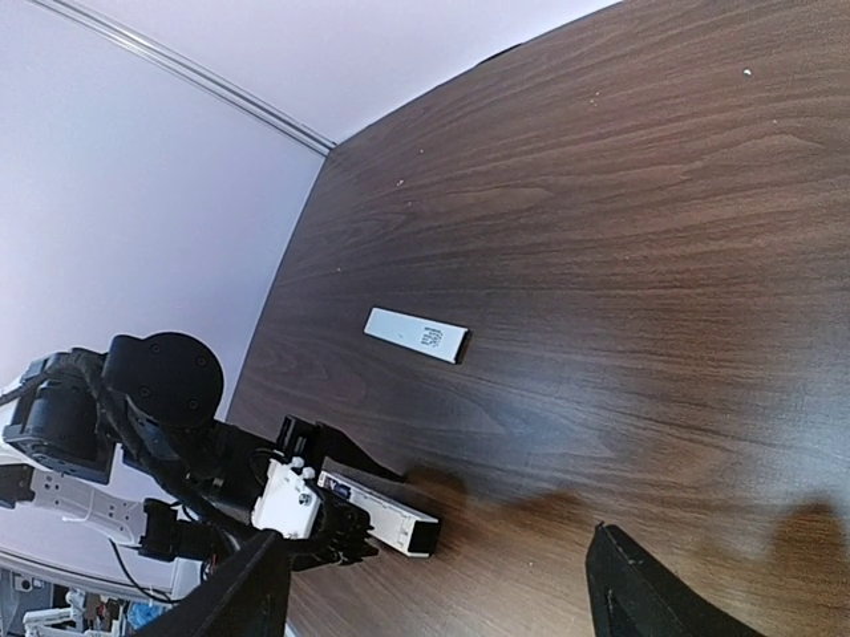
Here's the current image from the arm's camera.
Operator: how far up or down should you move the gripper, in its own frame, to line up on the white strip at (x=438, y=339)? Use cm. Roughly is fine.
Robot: down 8
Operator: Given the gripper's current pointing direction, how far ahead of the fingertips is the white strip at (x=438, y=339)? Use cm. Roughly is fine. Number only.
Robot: 27
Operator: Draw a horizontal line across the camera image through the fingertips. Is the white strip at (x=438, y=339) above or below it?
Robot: above
